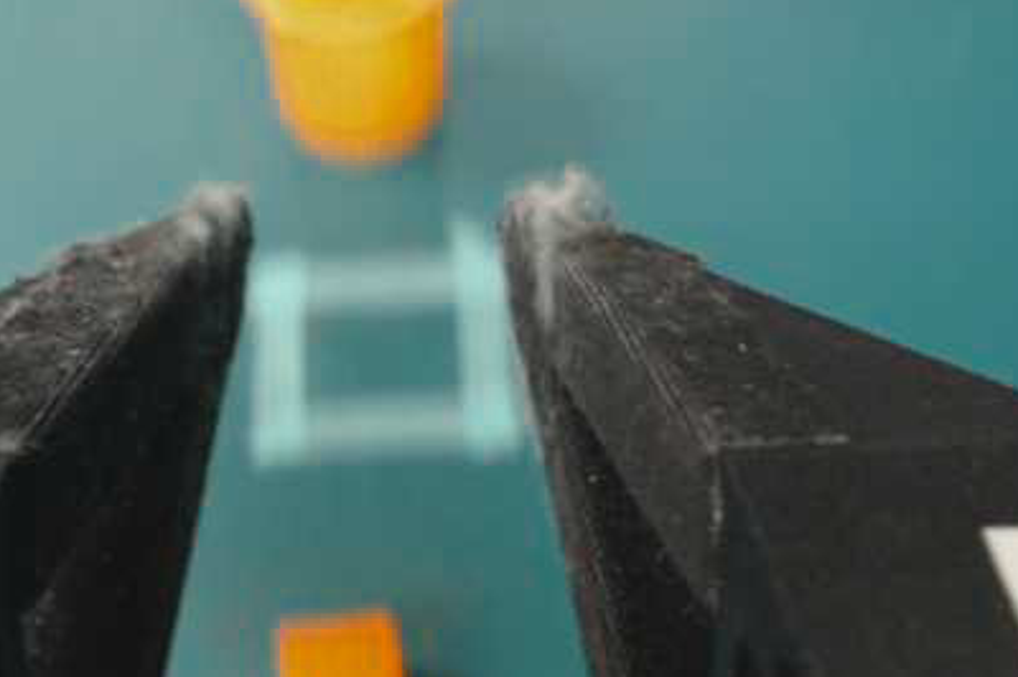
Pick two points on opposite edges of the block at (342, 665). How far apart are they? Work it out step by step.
Real size: about 2.6 cm
Endpoints: (278, 665), (405, 665)
Size in pixels = 405 - 278 = 127 px
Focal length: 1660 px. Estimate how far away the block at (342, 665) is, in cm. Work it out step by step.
Depth = focal length * real size / size in pixels = 1660 * 2.6 / 127 = 34.0 cm
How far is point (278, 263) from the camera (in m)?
0.46
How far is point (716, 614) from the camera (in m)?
0.11
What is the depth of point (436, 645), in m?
0.38
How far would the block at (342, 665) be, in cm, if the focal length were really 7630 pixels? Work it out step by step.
Depth = focal length * real size / size in pixels = 7630 * 2.6 / 127 = 156.2 cm
